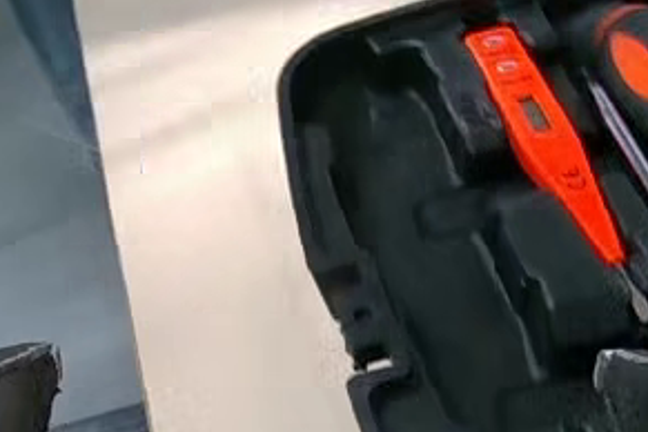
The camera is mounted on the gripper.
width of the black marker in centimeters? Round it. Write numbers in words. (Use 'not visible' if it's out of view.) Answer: not visible
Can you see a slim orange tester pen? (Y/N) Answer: Y
